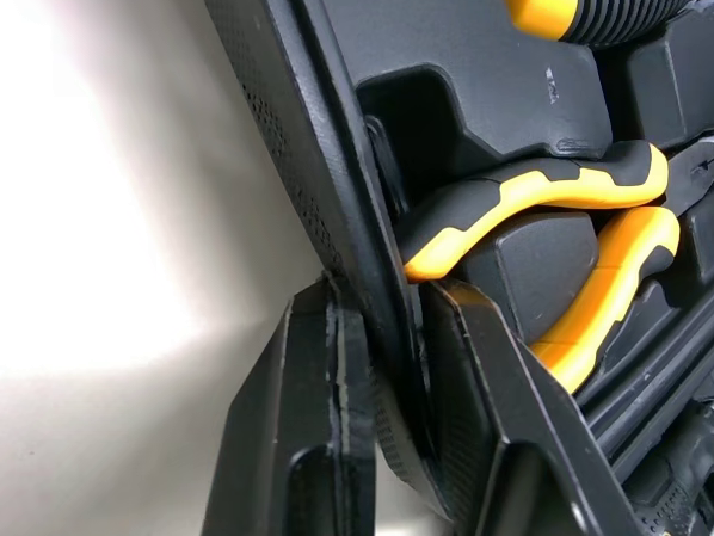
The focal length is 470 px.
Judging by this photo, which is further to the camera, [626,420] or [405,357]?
[626,420]

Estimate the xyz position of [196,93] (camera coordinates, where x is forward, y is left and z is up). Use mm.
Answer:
(90, 31, 34)

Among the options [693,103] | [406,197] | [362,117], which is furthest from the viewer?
[693,103]

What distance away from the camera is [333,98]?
66mm

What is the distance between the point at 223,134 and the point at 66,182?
0.03 metres

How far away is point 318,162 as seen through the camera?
6.9 cm

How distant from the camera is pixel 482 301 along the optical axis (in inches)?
2.91

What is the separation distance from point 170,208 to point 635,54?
0.390ft

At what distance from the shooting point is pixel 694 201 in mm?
135

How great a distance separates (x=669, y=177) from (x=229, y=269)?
0.12 m

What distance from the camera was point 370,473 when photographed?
60mm

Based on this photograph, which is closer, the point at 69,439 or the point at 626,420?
the point at 69,439

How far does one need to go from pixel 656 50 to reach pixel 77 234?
141 mm

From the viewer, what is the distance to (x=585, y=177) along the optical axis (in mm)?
101

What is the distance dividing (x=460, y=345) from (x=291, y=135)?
4.2 cm

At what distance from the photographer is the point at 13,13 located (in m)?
0.07

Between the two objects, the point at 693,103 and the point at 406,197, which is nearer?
the point at 406,197

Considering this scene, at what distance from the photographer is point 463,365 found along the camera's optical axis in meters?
0.06

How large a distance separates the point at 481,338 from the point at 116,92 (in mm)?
75

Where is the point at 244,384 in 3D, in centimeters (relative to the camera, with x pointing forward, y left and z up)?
(6.6, 1.6, -1.6)

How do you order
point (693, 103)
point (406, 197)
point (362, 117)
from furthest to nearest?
point (693, 103) → point (406, 197) → point (362, 117)

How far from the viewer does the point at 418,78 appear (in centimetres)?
8.0

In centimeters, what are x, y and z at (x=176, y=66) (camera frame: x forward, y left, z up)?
(8.9, 3.4, 3.8)
